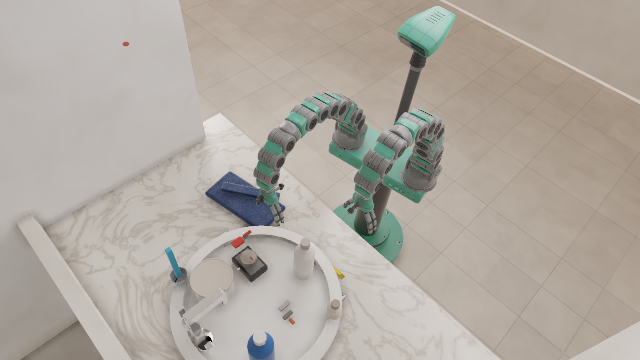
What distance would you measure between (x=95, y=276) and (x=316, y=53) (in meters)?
3.097

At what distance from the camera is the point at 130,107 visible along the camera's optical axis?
1.801m

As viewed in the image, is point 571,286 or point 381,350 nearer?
point 381,350

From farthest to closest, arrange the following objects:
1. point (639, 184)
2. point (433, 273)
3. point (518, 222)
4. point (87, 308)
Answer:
point (639, 184), point (518, 222), point (433, 273), point (87, 308)

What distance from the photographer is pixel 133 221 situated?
1.913 metres

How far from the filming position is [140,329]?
1.622 meters

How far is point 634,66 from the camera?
13.088 ft

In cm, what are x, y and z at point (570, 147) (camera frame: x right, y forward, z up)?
(214.5, 363.1, 27.8)

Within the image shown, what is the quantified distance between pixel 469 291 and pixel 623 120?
251.7 centimetres

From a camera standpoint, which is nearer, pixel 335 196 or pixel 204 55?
pixel 335 196

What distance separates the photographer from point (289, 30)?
4421 millimetres

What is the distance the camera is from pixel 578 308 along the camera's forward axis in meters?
2.713

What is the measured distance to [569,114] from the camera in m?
3.902

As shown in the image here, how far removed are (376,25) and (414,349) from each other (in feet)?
12.370

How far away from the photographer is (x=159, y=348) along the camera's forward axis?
5.196 feet

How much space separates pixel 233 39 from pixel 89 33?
2.903 metres

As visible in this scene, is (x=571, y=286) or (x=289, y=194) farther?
(x=571, y=286)

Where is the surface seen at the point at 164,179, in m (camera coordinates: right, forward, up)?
(-0.759, 2.071, 0.002)

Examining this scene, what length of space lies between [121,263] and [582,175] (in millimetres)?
3416

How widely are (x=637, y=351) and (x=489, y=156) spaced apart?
2.528 m

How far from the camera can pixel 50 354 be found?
232.0 cm

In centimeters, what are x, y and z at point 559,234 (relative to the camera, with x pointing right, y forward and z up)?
(172.8, 306.0, -39.3)

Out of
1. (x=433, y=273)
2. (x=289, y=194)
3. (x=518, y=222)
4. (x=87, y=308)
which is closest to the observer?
(x=87, y=308)
